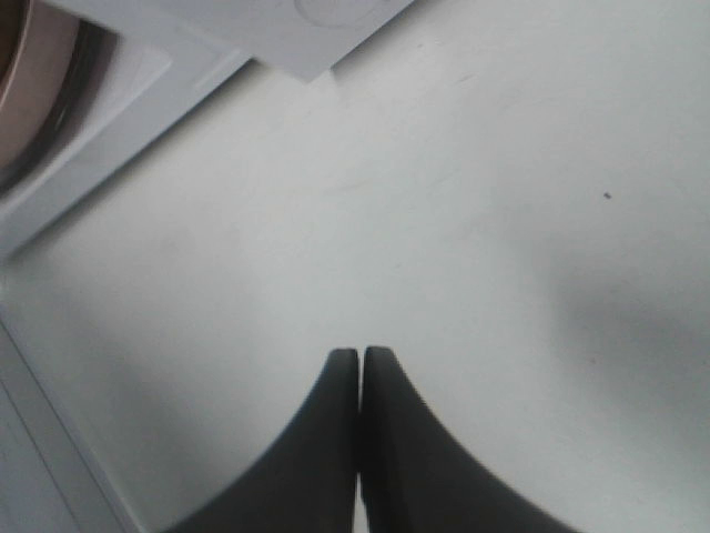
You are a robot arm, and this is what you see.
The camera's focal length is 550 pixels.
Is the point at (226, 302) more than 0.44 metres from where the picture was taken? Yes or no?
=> no
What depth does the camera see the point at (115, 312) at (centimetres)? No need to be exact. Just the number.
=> 33
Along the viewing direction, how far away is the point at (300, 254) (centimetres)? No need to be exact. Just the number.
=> 26
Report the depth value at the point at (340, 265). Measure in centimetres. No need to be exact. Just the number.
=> 24
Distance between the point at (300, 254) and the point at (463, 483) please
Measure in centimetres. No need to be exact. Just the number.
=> 19
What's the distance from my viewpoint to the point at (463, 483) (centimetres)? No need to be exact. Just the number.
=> 7
